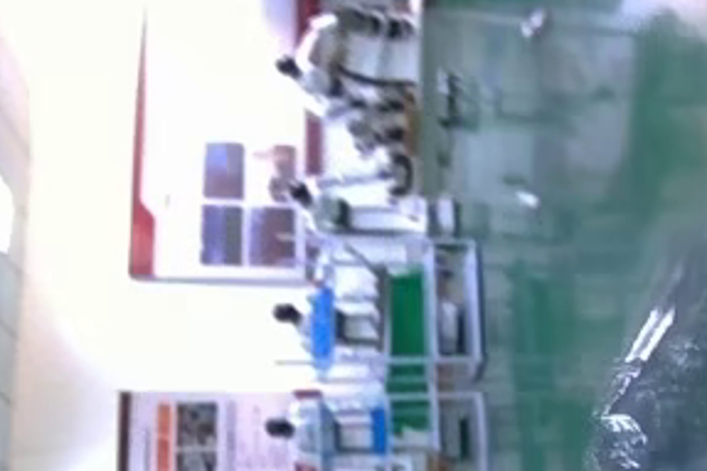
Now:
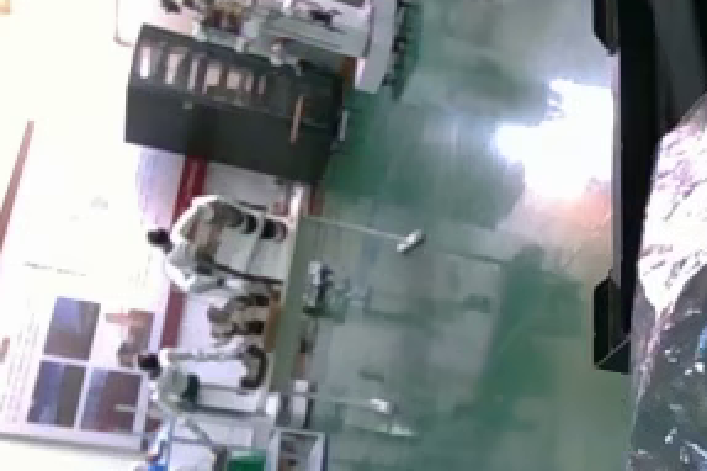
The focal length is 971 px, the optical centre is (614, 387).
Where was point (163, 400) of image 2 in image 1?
[319, 228]
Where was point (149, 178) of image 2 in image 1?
[266, 9]
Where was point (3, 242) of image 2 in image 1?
[146, 99]
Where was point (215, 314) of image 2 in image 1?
[356, 127]
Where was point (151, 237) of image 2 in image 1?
[280, 66]
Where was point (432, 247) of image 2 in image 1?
[557, 32]
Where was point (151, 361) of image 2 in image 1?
[301, 190]
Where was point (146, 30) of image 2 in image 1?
out of view
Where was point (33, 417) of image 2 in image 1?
[205, 260]
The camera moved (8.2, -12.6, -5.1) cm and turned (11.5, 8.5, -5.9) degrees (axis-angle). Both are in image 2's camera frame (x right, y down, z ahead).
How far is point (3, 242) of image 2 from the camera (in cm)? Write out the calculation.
In image 1: (146, 99)
Lens distortion: too large to triangulate
Depth by eye ≈ 725.1 cm
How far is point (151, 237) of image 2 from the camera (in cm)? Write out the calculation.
In image 1: (280, 66)
Lens distortion: small
Corrected for the turn = (280, 66) rotated by (-11.5, -8.5, 5.9) degrees = (157, 219)
Parallax in y = 219 − 237 = -18 px
Pixels from centre = 219 − 387 = -168 px
Depth = (focal length × move down − pixels from centre × move ahead) ÷ parallax = (971 × (-12.6) − (-168) × (-5.1)) ÷ (-18) = (-12234.6 − 856.8) ÷ (-18) = -13091.4 ÷ (-18) = 727.3 cm
